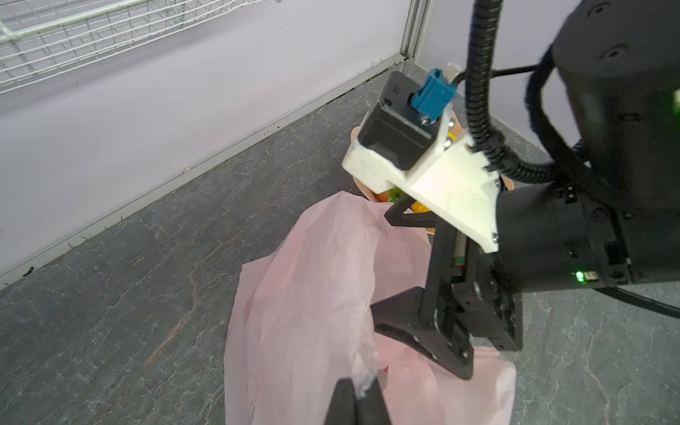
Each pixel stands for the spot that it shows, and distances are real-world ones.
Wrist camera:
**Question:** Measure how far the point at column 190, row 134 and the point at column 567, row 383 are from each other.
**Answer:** I'd say 62.2 centimeters.

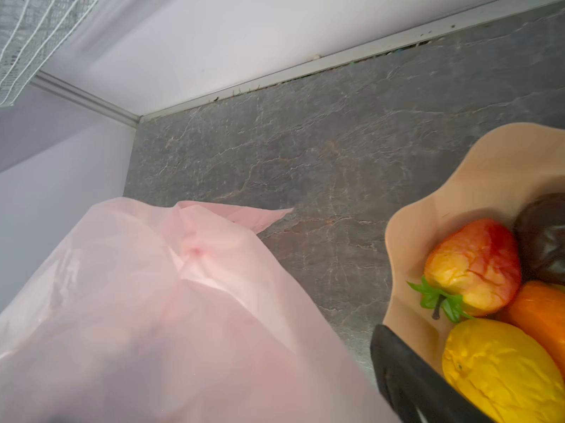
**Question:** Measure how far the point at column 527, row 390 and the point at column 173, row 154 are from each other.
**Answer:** I'd say 60.7 centimeters.

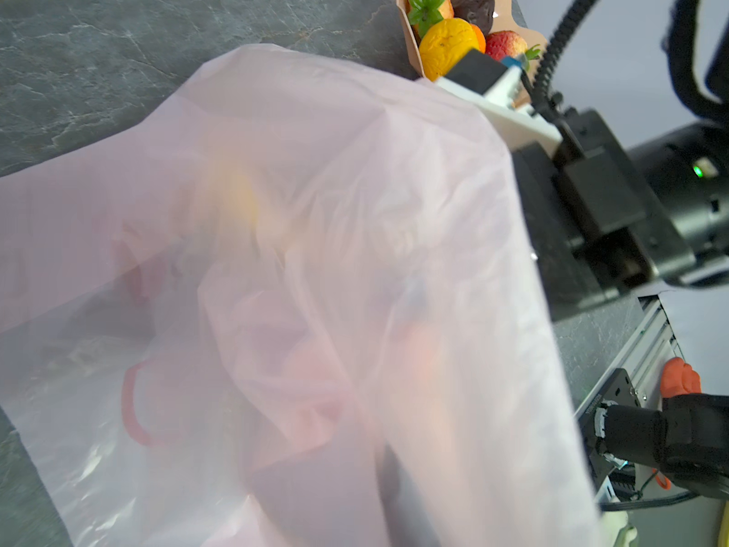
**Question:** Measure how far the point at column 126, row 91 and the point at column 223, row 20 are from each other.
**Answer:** I'd say 10.9 centimeters.

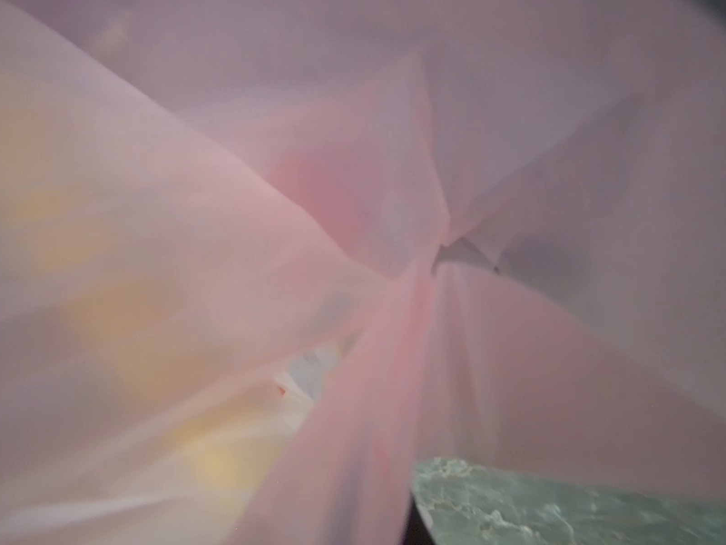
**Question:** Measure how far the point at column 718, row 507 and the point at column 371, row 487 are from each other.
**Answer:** I'd say 13.4 centimeters.

